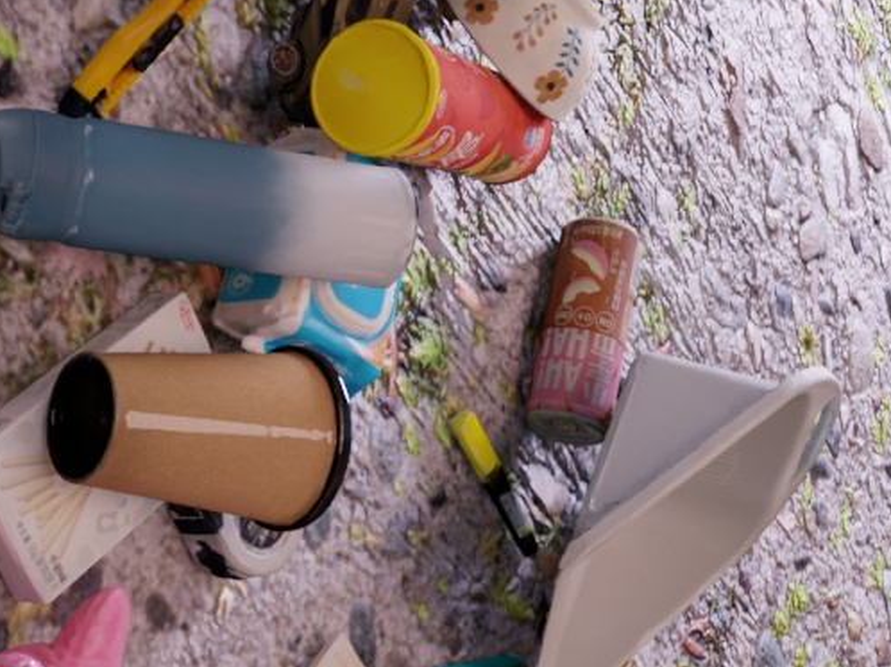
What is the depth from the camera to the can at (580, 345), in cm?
110.1
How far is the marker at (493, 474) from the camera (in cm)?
105.4
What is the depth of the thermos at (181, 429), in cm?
78.5
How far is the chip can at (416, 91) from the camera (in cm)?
94.4
